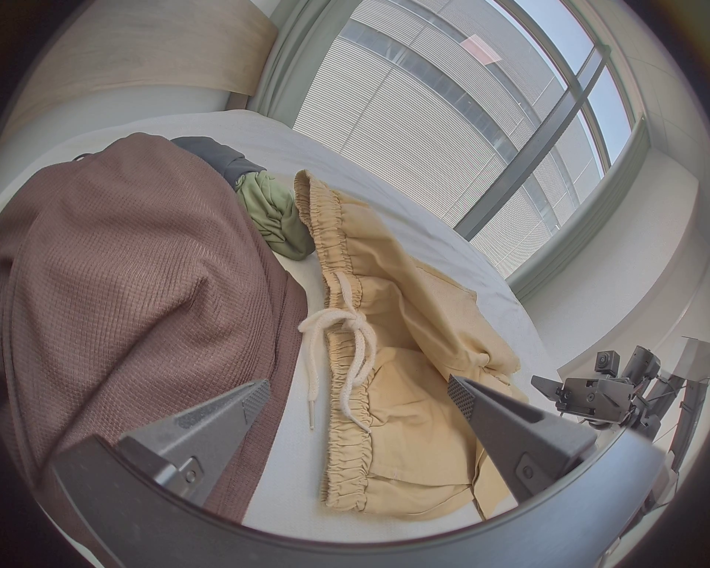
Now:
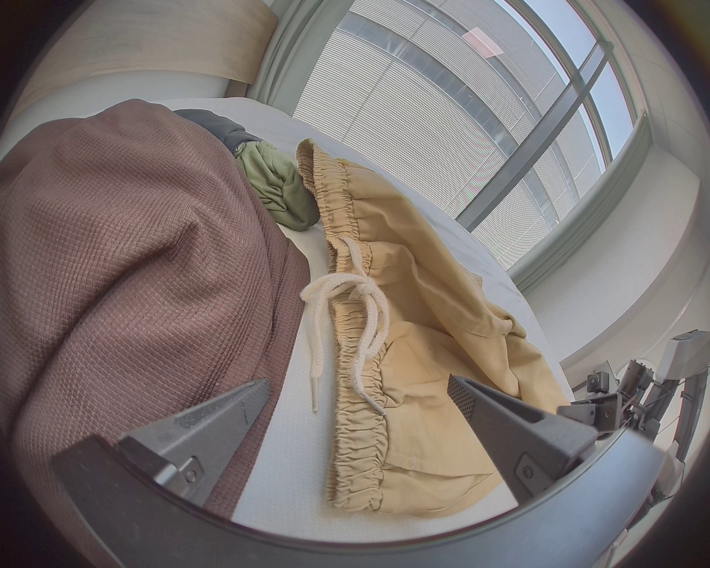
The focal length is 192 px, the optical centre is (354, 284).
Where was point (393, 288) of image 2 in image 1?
[383, 317]
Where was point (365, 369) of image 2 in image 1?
[353, 394]
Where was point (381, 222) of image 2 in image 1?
[372, 260]
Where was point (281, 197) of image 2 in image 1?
[280, 229]
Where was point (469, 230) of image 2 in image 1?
[468, 238]
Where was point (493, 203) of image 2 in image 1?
[491, 212]
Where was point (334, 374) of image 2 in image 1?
[328, 396]
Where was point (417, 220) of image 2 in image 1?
[403, 261]
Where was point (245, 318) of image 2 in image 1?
[252, 354]
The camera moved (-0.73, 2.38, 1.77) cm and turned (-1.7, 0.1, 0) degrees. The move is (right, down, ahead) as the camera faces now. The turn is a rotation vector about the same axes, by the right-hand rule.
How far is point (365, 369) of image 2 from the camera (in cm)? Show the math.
Match in image 1: (353, 394)
Lens distortion: too large to triangulate
Estimated depth ≈ 11.6 cm
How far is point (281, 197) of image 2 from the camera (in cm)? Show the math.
Match in image 1: (280, 229)
Lens distortion: too large to triangulate
Estimated depth ≈ 18.5 cm
